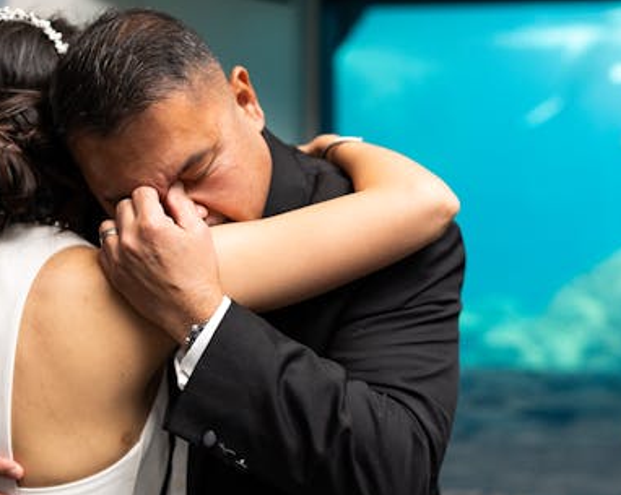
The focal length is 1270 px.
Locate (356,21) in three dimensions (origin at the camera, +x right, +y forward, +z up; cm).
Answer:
(40, 1091, 195)

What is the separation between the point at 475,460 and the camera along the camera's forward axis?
6.65 metres

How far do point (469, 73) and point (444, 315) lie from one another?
956cm

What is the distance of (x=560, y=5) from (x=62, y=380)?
32.1 ft

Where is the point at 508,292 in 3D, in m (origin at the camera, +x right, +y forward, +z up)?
(1.67, 10.64, -0.39)

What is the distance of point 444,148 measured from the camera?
10707 mm

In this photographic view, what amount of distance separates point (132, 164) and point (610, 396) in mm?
8077

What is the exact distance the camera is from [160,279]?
1152mm

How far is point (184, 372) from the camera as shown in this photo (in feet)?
3.81

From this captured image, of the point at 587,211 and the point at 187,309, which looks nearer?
the point at 187,309

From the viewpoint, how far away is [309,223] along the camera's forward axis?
4.15ft

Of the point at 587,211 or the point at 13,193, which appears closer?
the point at 13,193

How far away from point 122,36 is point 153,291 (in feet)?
0.79

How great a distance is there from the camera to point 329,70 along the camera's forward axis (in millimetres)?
10875

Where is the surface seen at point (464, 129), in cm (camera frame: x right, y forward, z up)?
(131, 1069, 101)

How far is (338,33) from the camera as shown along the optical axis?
10.9m

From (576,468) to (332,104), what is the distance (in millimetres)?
5173

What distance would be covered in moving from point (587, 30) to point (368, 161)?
30.8 feet

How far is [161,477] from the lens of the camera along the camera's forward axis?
1.33 metres

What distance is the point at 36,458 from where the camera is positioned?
1.24 m

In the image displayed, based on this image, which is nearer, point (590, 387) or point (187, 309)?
point (187, 309)
